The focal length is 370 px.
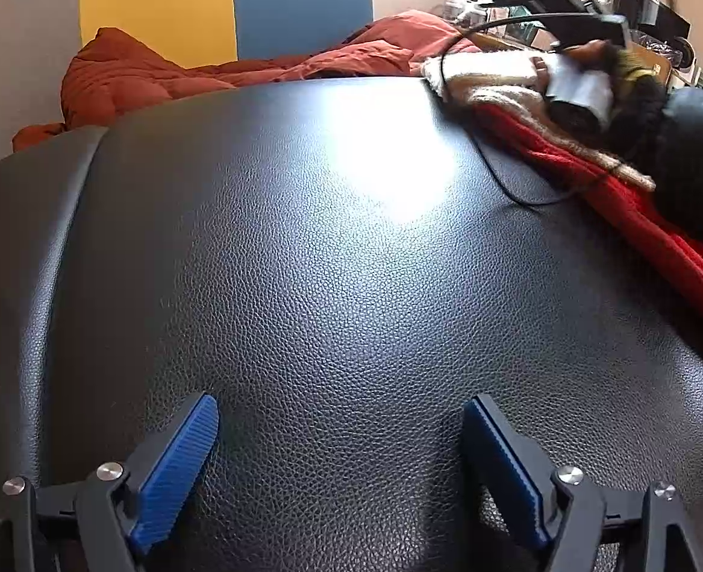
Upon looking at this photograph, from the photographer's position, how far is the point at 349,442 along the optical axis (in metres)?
0.120

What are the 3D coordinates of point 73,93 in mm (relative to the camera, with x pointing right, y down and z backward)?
(-485, -342, -448)

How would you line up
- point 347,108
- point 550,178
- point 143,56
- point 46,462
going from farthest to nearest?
point 143,56, point 347,108, point 550,178, point 46,462

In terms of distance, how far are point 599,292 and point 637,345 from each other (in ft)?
0.130

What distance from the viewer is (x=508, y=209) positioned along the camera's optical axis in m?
0.226

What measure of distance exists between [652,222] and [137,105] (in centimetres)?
65.6

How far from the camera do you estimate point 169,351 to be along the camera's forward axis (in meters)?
0.140

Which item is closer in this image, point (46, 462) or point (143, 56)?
point (46, 462)

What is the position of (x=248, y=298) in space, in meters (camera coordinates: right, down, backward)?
(-0.046, 0.006, -0.162)

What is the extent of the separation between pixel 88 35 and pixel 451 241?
37.54 inches

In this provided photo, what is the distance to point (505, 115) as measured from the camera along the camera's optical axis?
295 mm

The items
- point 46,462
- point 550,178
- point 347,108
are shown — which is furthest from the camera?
point 347,108

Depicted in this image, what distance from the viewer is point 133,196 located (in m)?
0.216

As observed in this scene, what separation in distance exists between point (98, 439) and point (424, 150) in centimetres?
28.1

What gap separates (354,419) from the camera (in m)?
0.127

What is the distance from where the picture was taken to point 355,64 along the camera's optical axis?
1.419 ft

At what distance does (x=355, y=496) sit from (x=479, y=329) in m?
0.090

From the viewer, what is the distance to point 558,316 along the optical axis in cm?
16.6

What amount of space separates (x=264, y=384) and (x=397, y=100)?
332mm

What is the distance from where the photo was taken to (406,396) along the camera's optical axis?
134 mm

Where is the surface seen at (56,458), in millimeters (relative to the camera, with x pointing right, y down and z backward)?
(-116, 68, -100)

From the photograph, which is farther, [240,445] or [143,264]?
[143,264]

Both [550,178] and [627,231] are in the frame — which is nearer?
[627,231]
